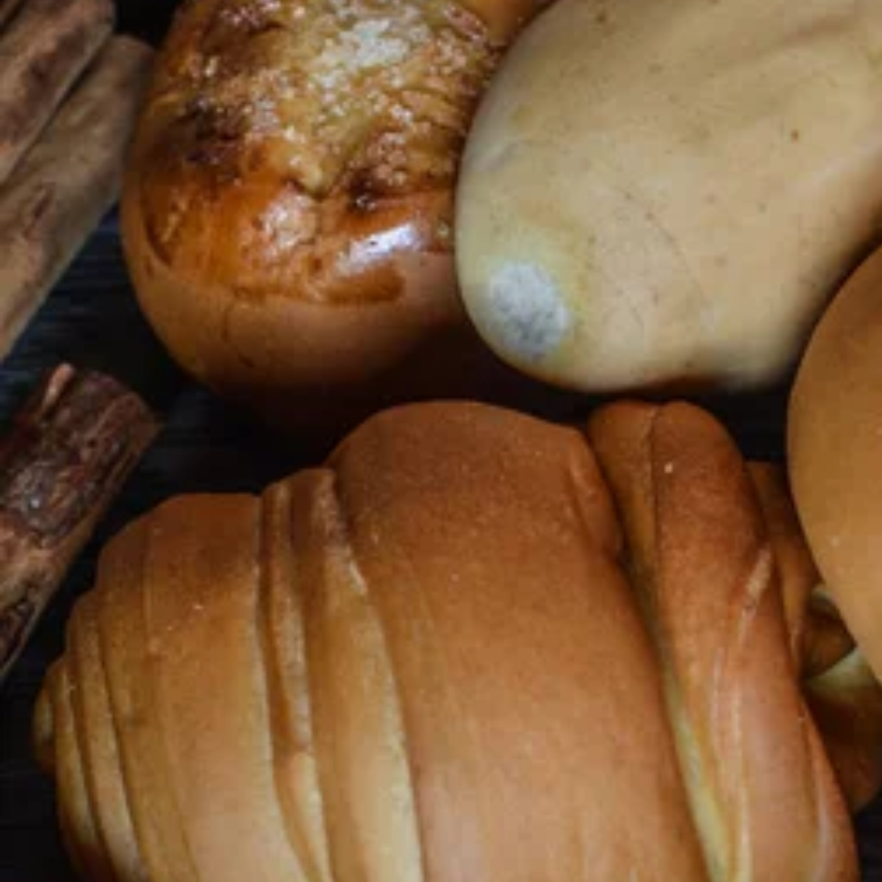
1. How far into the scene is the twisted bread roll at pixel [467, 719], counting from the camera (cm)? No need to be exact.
The distance between the lens and the twisted bread roll at pixel [467, 719] is 45 centimetres.
